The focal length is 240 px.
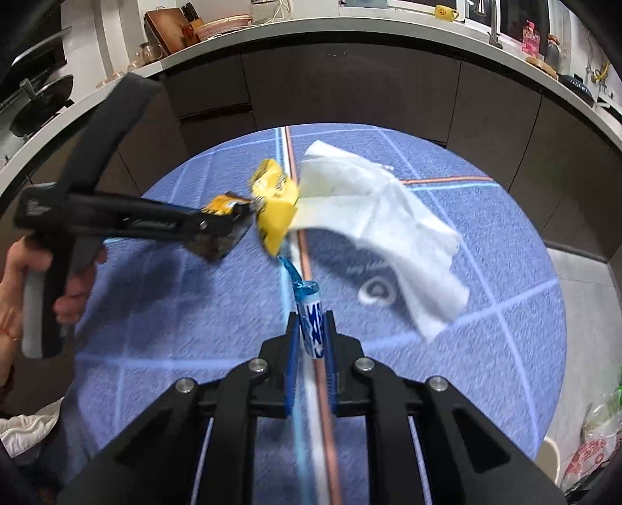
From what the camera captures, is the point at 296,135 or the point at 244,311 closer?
the point at 244,311

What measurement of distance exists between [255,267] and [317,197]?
8.0 centimetres

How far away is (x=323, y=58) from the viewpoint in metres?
0.527

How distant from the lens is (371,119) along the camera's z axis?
0.669 m

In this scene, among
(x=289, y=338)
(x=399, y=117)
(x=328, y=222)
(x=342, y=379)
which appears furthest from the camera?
(x=399, y=117)

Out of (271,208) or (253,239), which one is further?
(253,239)

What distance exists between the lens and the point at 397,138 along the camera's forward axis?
1.065 feet

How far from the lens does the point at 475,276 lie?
0.563 feet

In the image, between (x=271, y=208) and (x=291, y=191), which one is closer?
(x=271, y=208)

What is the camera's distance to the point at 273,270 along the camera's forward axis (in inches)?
7.63

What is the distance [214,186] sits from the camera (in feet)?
0.915

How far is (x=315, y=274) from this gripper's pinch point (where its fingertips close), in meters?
0.064

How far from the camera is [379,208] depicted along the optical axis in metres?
0.154

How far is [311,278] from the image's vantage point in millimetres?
186

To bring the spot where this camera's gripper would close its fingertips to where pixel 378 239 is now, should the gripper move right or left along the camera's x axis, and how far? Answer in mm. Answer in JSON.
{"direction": "right", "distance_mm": 41}

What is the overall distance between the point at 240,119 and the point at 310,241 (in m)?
0.784

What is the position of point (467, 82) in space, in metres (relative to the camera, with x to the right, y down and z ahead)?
(0.476, -0.540, 0.460)

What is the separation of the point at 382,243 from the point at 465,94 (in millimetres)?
751

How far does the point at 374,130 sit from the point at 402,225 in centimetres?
26.7

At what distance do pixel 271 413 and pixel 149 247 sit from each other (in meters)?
0.240

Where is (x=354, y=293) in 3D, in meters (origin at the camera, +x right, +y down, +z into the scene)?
(0.032, 0.026, 0.176)

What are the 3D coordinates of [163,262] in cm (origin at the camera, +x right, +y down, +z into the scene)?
(-15.0, 0.4, 20.9)

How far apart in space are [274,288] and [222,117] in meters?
0.853

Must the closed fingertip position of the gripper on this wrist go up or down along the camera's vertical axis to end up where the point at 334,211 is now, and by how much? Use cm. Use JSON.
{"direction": "up", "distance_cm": 7.1}

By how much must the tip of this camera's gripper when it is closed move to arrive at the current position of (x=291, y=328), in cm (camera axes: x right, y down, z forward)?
(-1.0, -0.5, -2.2)

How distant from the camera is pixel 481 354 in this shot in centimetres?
13.1

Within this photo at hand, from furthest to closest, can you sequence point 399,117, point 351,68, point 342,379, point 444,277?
1. point 399,117
2. point 351,68
3. point 444,277
4. point 342,379
